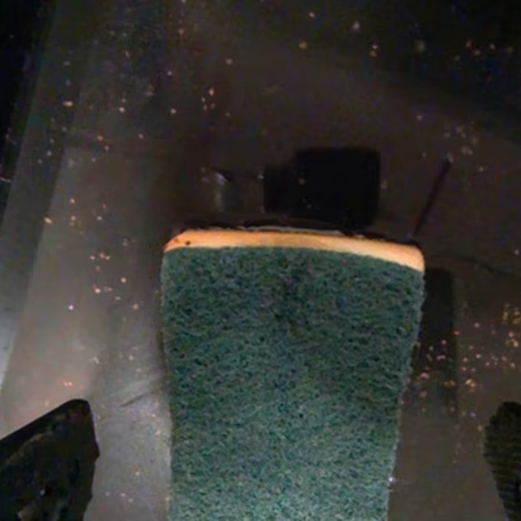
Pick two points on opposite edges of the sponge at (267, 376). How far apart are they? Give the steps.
Real size ≈ 5.4 cm
Opposite edges: (170, 376), (407, 376)
Size in pixels = 407 - 170 = 237 px
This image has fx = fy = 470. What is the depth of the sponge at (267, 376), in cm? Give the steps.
Distance = focal length · real size / size in pixels = 470 · 5.4 / 237 = 10.7 cm
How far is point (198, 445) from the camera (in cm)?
11.0
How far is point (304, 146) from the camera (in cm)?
11.7
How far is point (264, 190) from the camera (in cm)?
11.9
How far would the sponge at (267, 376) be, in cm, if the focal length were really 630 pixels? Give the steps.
Distance = focal length · real size / size in pixels = 630 · 5.4 / 237 = 14.4 cm
